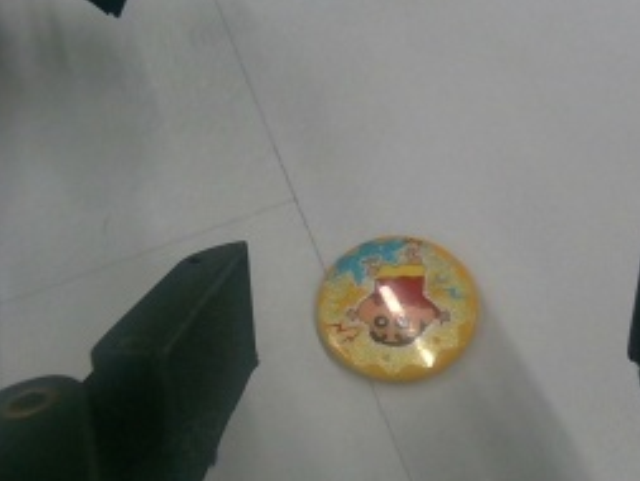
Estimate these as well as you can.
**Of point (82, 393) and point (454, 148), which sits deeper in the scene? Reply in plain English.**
Point (454, 148) is the farther one.

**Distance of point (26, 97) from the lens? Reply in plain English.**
Close to 22.0 centimetres.

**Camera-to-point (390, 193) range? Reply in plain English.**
17.2 centimetres from the camera.

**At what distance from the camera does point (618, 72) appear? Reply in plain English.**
It's roughly 18.6 centimetres from the lens.

